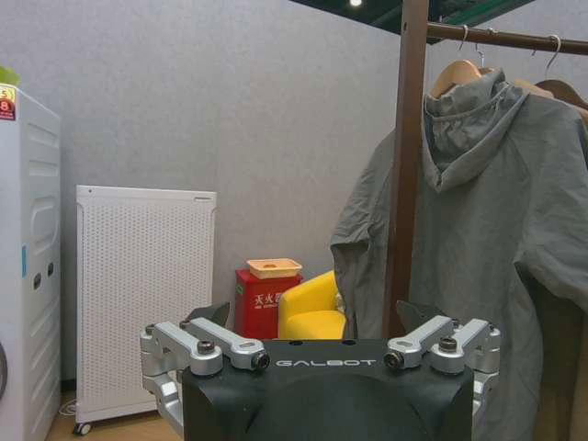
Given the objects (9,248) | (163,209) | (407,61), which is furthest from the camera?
(163,209)

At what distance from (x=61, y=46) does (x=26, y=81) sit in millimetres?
232

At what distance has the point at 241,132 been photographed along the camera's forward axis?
2129mm

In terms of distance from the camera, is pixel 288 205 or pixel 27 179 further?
pixel 288 205

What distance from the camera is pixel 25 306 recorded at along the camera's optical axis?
117.0 centimetres

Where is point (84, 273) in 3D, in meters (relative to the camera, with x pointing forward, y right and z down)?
(1.471, -0.864, 0.201)

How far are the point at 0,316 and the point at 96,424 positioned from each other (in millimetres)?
795

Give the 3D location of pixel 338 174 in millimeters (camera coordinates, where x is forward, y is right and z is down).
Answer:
(2456, 290, -339)

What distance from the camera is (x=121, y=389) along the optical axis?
1599mm

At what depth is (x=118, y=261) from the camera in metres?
1.525

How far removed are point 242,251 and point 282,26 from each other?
137.2cm

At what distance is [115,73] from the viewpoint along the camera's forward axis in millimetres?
1811

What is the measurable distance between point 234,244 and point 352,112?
3.876 feet

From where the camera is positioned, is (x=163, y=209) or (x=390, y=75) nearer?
(x=163, y=209)

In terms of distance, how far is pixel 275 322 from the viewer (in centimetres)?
210.2

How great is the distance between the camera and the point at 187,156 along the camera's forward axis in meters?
2.014

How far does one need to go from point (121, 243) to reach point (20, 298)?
435 millimetres

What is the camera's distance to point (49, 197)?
4.745ft

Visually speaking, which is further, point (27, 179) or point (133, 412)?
point (133, 412)

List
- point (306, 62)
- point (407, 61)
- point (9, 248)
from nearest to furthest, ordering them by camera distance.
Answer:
point (407, 61) → point (9, 248) → point (306, 62)

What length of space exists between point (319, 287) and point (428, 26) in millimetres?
1554

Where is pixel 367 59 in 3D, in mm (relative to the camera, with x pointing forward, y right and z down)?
(2445, 490, -1117)

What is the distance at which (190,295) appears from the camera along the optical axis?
1.682 metres
